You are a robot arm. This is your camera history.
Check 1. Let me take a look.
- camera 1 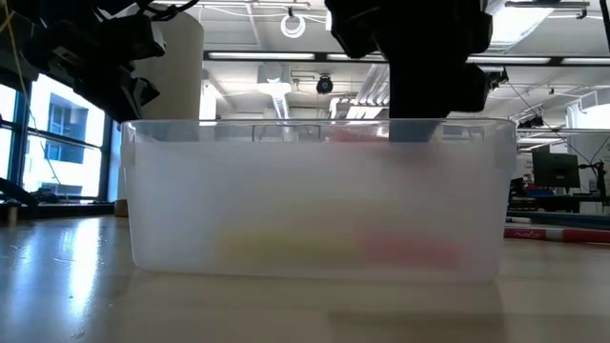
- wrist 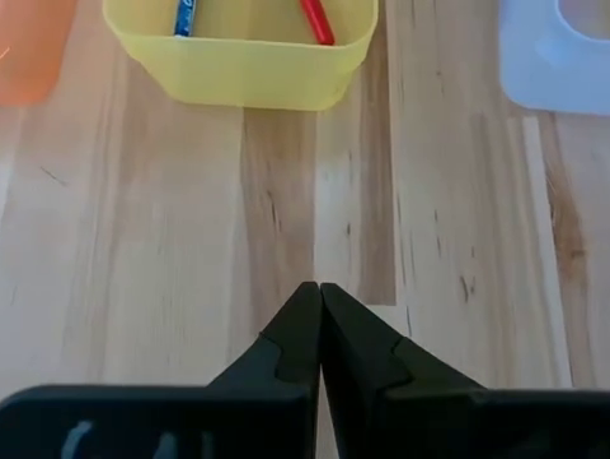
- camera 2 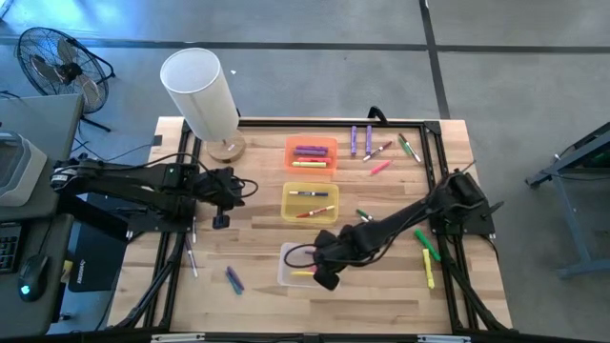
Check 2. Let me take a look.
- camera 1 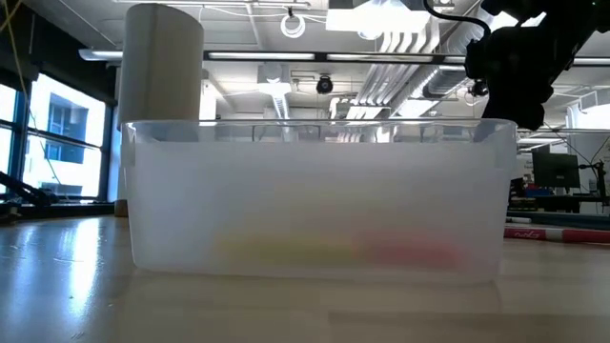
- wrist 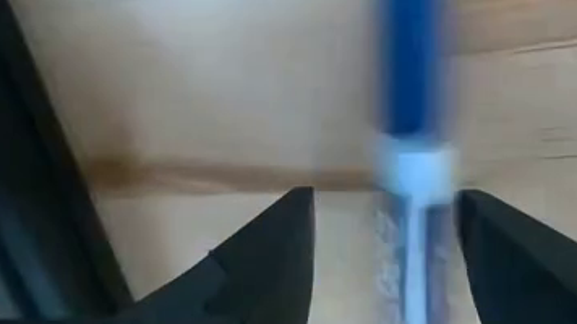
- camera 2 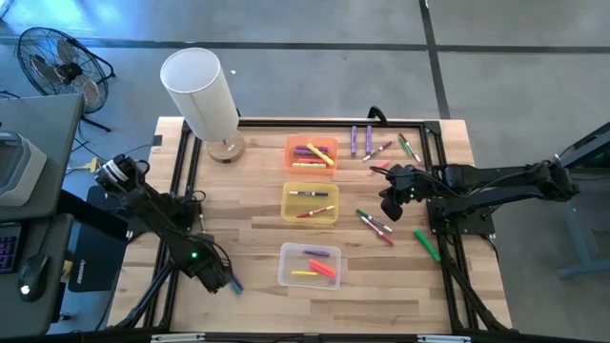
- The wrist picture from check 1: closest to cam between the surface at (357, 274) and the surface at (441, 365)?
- the surface at (441, 365)
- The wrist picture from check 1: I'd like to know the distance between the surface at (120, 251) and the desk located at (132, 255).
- ~0.008 metres
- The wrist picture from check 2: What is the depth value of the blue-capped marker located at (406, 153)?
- ~0.106 metres
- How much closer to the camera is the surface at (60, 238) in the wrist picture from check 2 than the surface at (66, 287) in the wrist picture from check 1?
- 0.078 metres
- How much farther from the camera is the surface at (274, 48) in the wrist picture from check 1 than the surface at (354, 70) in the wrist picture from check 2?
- 0.081 metres
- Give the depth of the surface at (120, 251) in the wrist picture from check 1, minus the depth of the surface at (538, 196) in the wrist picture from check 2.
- 0.118 metres
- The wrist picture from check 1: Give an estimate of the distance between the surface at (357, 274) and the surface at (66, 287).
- ~0.157 metres
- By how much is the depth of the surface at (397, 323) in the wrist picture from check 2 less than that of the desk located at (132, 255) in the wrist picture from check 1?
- 0.086 metres
